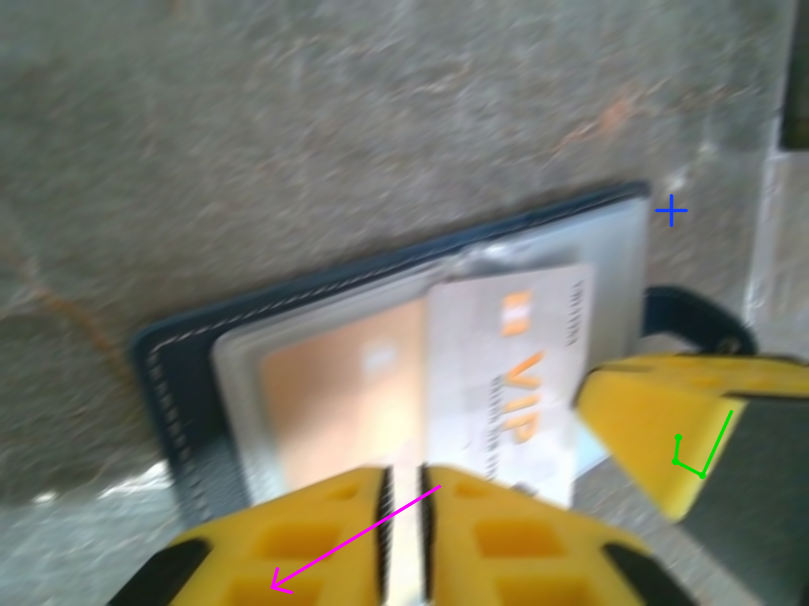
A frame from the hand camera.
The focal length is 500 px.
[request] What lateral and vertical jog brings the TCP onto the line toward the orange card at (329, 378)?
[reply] Left 1.7cm, up 1.0cm
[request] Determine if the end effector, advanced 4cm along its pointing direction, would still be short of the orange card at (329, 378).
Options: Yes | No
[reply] No
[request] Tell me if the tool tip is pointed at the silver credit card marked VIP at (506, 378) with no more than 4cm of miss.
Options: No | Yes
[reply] Yes
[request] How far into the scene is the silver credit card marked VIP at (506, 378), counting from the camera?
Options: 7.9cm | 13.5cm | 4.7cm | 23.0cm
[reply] 13.5cm
